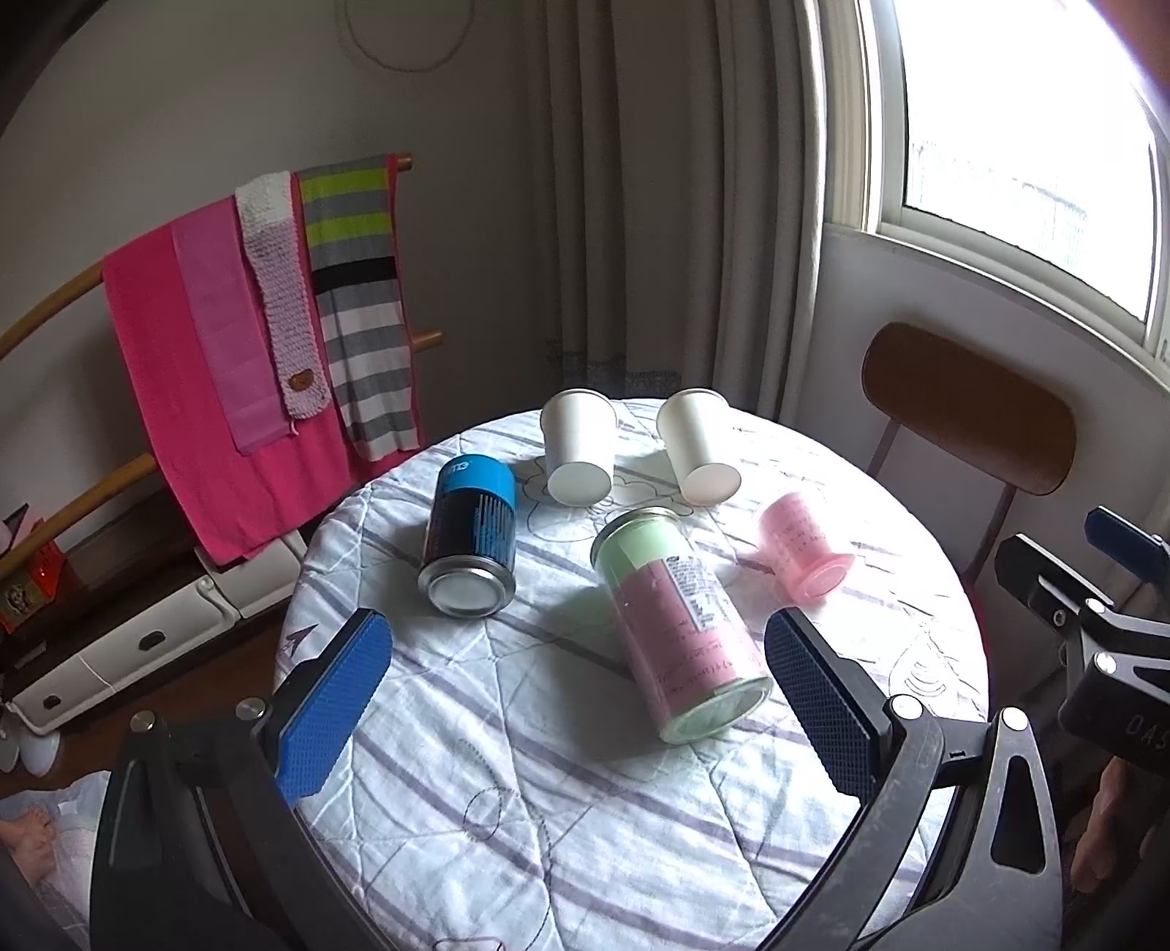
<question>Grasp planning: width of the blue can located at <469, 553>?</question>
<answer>Approx. 58 millimetres.</answer>
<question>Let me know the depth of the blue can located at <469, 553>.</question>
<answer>Approx. 259 millimetres.</answer>
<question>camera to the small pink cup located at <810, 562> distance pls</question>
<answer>Approx. 252 millimetres.</answer>
